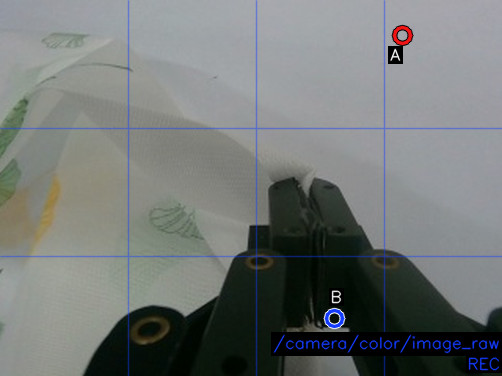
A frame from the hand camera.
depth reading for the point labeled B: 3.1 in
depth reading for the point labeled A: 8.1 in
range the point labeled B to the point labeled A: 7.6 in
